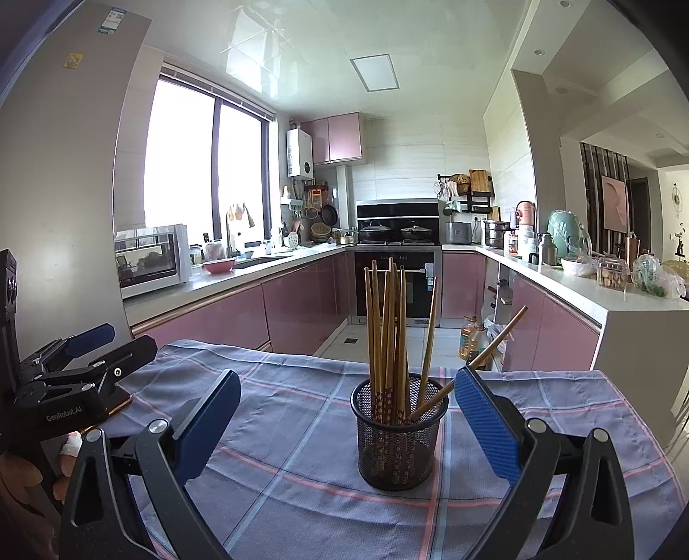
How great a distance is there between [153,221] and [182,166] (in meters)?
0.46

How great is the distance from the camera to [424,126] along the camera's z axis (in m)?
2.45

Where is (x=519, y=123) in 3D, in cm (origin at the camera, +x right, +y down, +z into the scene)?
(127.4, -127.8, 129.1)

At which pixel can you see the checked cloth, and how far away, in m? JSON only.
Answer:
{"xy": [302, 487], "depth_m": 0.222}

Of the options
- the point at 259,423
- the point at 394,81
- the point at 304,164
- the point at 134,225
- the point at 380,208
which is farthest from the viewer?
the point at 380,208

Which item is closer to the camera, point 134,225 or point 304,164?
point 134,225

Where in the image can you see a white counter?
(625, 302)

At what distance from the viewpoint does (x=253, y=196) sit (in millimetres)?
2229

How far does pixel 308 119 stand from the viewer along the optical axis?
250.5 cm

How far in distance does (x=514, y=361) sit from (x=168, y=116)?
8.305ft

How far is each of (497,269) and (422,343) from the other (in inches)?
35.83

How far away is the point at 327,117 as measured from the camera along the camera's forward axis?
2.48 meters

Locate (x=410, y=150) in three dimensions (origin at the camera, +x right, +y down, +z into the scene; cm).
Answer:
(73.5, -166.2, 258.6)

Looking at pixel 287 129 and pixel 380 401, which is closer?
pixel 380 401

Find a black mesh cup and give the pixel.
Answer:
(398, 435)

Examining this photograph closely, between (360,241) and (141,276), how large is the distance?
2.20m

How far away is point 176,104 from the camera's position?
1150 millimetres

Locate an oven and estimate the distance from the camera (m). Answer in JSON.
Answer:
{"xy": [417, 293], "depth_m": 2.436}

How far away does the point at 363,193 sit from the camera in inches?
113.23

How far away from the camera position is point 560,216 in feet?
3.77

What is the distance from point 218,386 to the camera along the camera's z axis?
0.09m
